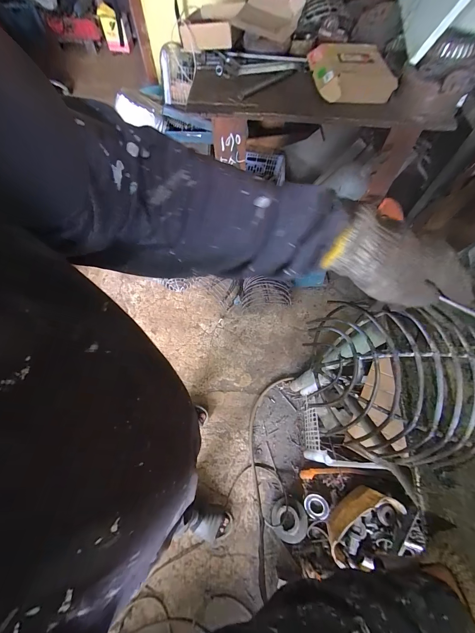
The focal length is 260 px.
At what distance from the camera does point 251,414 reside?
1.201m

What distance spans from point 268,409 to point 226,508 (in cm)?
41.9

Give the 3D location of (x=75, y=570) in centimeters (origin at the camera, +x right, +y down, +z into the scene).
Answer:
(-12.1, 19.0, 19.6)

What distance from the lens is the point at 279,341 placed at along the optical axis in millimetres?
1352

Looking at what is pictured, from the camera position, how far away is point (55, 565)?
0.606 ft

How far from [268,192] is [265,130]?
1.867 m

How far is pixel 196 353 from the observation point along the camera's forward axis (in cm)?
131.4

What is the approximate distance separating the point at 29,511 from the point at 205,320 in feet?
4.013

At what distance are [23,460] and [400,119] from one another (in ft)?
4.133

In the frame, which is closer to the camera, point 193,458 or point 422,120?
point 193,458

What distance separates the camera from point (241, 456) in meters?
1.126

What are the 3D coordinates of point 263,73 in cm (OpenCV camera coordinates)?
(10.3, -97.5, 105.5)

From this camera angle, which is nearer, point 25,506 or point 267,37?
point 25,506

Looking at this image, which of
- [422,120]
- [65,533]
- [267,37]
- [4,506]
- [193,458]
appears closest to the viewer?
[4,506]

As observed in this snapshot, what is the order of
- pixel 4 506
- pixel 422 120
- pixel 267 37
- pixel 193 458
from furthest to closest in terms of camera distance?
pixel 267 37 → pixel 422 120 → pixel 193 458 → pixel 4 506

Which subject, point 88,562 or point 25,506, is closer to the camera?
point 25,506

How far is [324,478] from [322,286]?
0.918m

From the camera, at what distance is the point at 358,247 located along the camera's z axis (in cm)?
23.6

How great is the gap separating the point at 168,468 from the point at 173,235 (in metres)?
0.235

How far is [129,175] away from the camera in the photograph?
0.736 feet

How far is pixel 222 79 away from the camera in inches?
42.02

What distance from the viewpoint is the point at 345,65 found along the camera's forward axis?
92.8 centimetres

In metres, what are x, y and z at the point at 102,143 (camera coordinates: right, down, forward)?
(-0.105, -0.134, 0.204)
